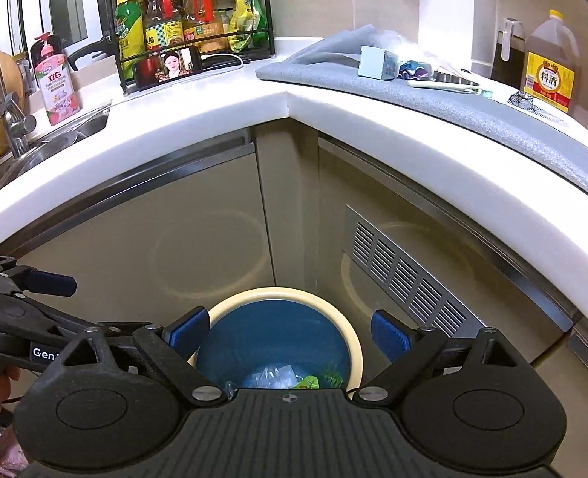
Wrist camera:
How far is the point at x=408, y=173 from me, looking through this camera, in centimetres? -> 22.2 cm
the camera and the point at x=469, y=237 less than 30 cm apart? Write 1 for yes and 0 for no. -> 1
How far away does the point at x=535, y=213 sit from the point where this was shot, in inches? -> 5.2 in
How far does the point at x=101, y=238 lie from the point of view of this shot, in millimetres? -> 309 mm
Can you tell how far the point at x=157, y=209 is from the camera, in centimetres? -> 33.8 cm
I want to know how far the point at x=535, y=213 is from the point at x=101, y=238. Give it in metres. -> 0.443 m
